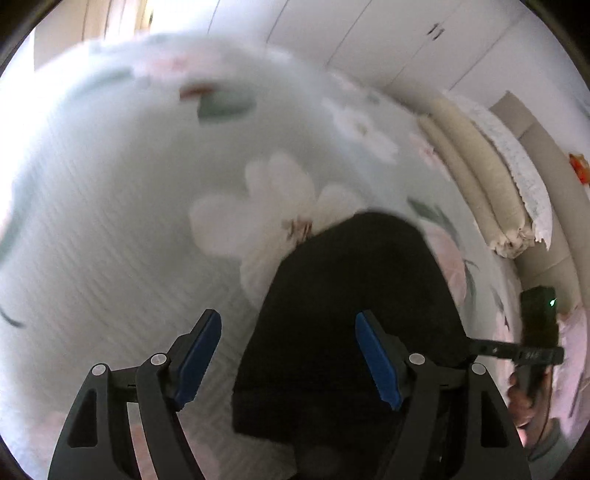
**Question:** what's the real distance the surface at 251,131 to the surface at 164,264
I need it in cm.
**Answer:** Roughly 19.7 cm.

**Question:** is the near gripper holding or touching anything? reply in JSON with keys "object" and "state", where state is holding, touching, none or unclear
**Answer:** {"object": "black cloth item", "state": "unclear"}

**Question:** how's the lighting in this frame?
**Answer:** Bright, washed out toward the upper left

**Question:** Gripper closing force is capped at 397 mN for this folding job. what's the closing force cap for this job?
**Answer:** The closing force is capped at 397 mN.

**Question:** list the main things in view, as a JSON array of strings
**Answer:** ["floral bedspread", "black cloth item", "two black gripper jaws with blue pads", "second black gripper device", "hand", "stacked beige bedding or pillows", "padded headboard", "white cabinet doors"]

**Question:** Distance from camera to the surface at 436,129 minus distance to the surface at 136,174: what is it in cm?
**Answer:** Roughly 48.5 cm.

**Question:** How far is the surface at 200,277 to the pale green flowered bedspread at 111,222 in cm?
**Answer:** Roughly 9.0 cm.

